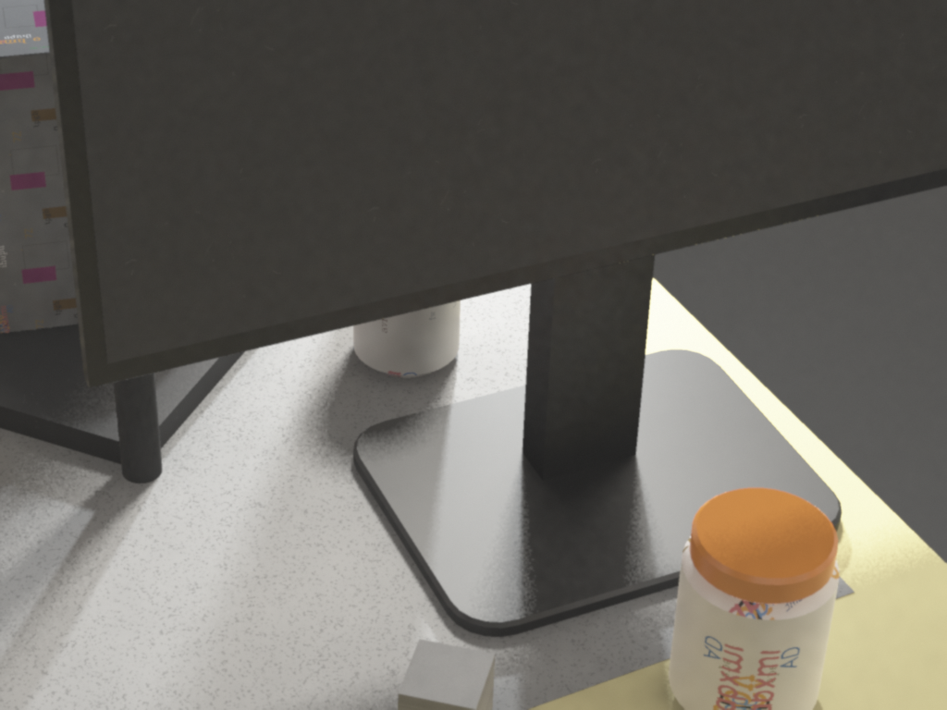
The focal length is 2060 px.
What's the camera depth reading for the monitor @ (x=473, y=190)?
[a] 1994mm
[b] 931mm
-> [b] 931mm
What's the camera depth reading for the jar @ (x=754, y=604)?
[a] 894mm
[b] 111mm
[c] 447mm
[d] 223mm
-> [a] 894mm
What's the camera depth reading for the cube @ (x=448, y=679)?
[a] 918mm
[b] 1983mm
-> [a] 918mm
